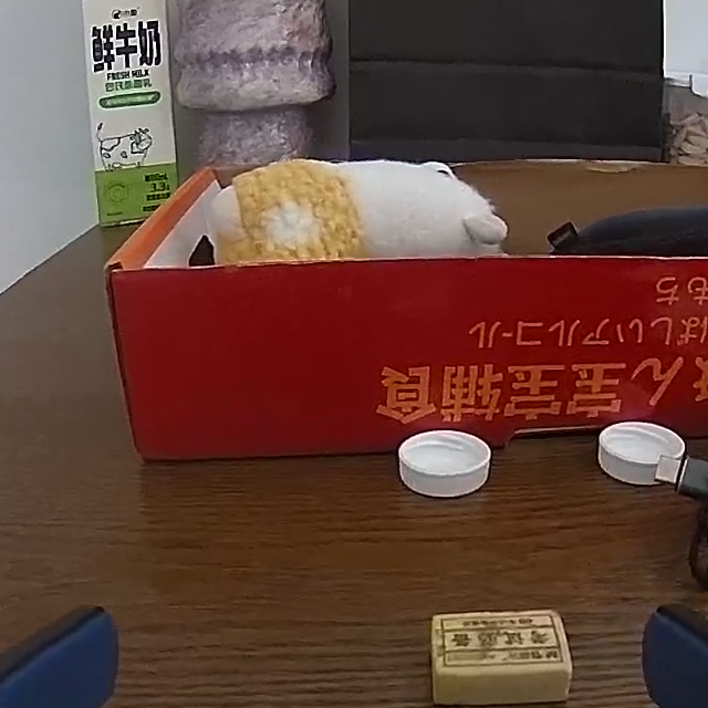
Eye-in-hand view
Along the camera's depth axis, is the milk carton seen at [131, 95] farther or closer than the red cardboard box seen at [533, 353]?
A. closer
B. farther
B.
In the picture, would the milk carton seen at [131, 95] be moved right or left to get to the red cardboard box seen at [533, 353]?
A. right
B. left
A.
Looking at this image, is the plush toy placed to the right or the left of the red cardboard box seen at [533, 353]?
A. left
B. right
A.
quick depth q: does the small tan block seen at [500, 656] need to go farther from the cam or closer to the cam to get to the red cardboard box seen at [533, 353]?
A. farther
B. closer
A.
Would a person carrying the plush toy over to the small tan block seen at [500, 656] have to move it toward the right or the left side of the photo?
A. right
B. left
A.
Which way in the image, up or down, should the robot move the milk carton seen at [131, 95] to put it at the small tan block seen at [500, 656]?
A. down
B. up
A.
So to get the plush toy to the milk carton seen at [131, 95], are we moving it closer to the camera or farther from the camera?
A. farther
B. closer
A.
